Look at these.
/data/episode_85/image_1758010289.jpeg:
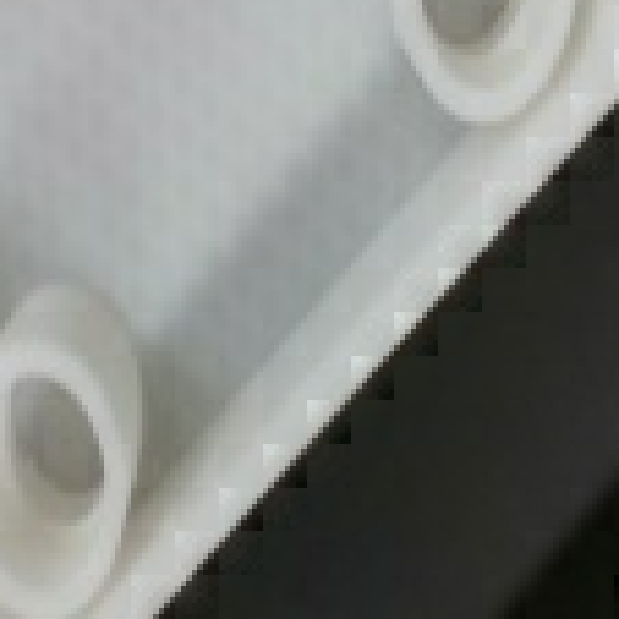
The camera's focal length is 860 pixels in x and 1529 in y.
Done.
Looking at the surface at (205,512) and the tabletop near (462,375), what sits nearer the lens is the surface at (205,512).
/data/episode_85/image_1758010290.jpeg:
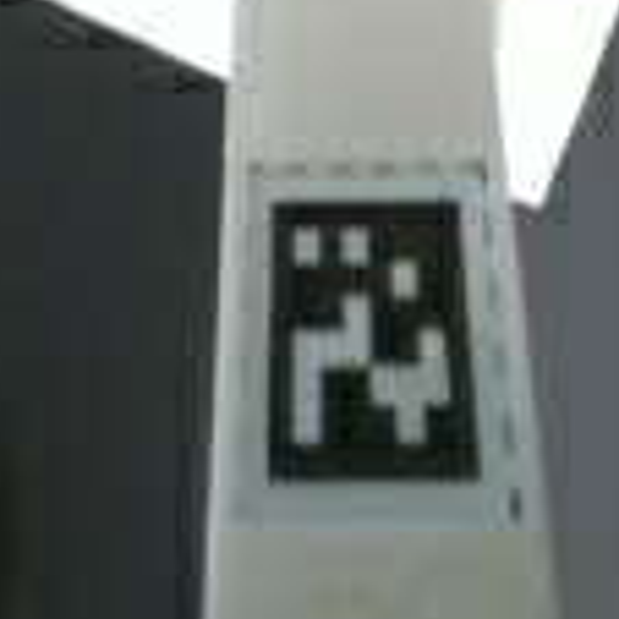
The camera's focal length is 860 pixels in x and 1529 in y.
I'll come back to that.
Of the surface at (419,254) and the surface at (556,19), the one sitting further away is the surface at (556,19).
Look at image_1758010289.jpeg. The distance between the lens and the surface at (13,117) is 0.18 m.
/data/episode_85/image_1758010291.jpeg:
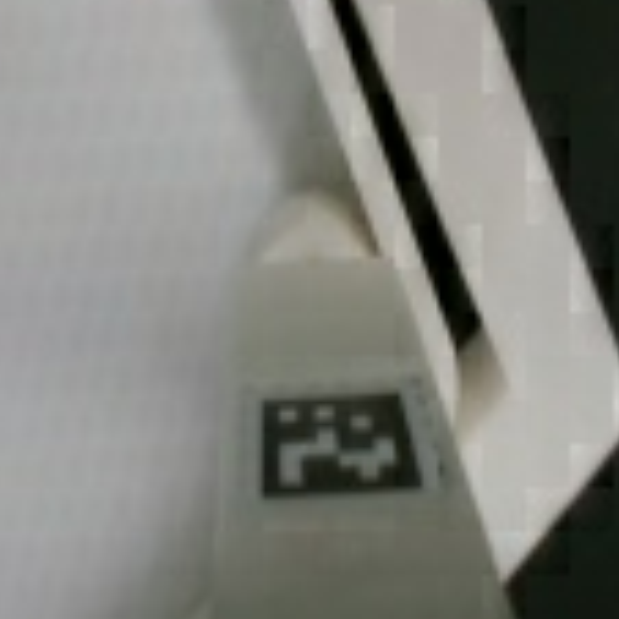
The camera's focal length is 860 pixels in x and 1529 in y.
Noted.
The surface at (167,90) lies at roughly 0.20 m from the camera.
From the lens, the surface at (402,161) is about 0.19 m away.
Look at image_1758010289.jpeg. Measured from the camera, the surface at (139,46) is 0.18 m away.
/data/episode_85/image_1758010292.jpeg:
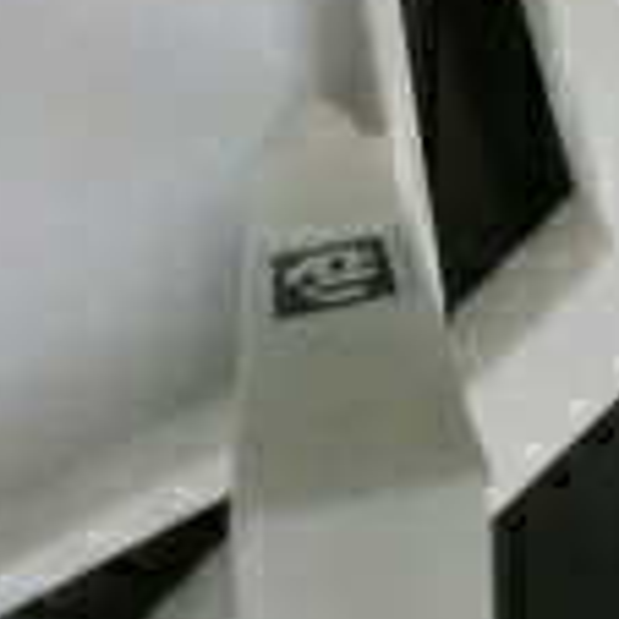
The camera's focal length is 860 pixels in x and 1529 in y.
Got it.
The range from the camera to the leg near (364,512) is 0.10 m.
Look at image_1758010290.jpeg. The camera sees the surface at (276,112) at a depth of 0.09 m.
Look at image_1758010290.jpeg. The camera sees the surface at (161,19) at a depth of 0.17 m.
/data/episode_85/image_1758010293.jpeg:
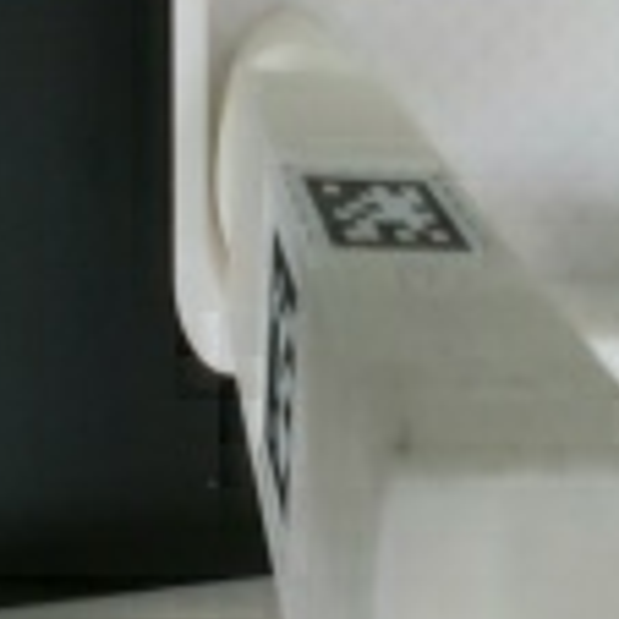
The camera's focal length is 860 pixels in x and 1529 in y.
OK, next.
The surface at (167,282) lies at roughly 0.21 m from the camera.
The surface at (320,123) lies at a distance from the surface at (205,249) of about 0.04 m.
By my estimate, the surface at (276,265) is 0.13 m from the camera.
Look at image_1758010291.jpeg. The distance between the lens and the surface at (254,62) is 0.20 m.
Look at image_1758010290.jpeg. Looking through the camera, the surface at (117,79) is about 0.21 m away.
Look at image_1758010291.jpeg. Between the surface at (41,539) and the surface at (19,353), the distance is 0.03 m.
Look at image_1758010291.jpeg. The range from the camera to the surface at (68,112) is 0.20 m.
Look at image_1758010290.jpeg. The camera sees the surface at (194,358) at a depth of 0.25 m.
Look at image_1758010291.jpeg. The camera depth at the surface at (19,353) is 0.21 m.
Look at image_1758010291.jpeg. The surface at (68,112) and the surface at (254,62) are 0.04 m apart.
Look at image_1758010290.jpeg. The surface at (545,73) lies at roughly 0.18 m from the camera.
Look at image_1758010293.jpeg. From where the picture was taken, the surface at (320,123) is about 0.15 m away.
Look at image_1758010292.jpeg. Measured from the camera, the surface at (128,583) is 0.24 m away.
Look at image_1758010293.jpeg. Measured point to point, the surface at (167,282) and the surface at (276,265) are 0.09 m apart.
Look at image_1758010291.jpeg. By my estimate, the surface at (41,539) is 0.21 m from the camera.
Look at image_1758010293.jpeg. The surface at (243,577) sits 0.23 m from the camera.
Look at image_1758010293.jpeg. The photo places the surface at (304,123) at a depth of 0.15 m.
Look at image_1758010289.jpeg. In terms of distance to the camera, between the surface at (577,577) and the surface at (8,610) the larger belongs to the surface at (577,577).
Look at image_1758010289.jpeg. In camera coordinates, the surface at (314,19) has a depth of 0.18 m.
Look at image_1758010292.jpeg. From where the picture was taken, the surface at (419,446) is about 0.10 m away.
